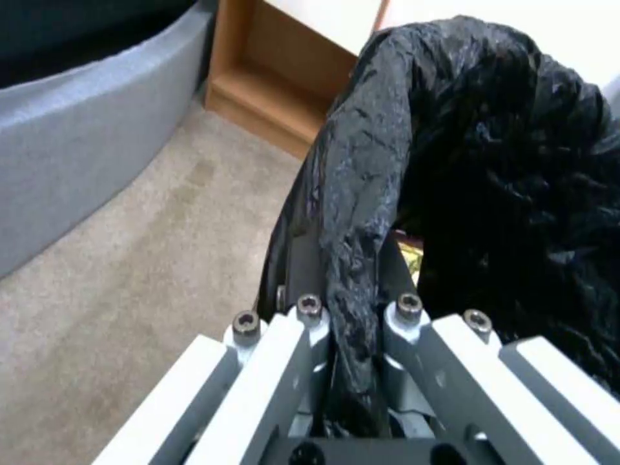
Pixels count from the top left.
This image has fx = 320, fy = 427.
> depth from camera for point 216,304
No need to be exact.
0.55 metres
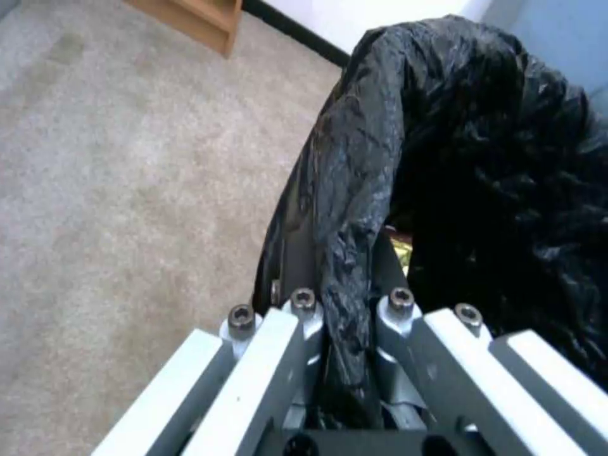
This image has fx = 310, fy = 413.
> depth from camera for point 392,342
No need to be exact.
0.09 metres
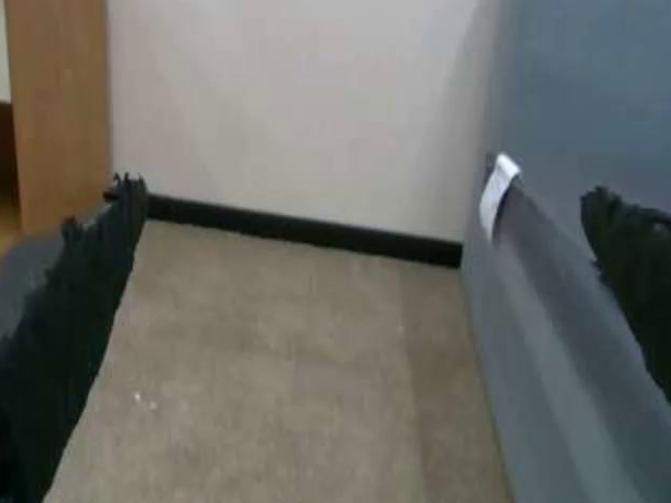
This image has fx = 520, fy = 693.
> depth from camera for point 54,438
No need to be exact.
0.08 metres
